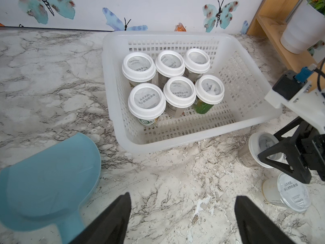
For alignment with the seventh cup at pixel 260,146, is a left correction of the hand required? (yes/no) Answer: No
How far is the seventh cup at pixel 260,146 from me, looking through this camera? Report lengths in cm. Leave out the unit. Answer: 27.8
